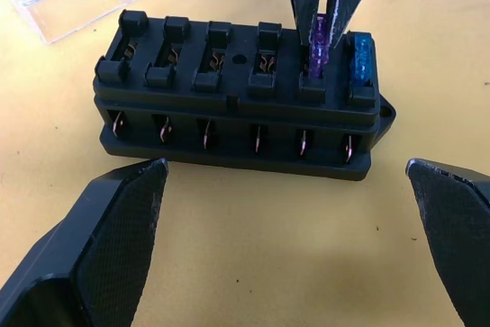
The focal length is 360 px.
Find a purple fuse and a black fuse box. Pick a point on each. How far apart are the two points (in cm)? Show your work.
Purple fuse: at (319, 39), depth ≈ 11.1 cm
Black fuse box: at (203, 93), depth ≈ 11.4 cm
Difference across the image ≈ 4.0 cm
Depth difference = 11.4 - 11.1 = 0.3 cm
Straight-line distance = √(difference across the image² + depth difference²) = √(4.0² + 0.3²) = 4.0 cm
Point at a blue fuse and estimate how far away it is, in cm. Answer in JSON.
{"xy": [360, 64], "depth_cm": 11.2}
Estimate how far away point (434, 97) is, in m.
0.151
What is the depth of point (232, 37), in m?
0.123
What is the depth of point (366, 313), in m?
0.104
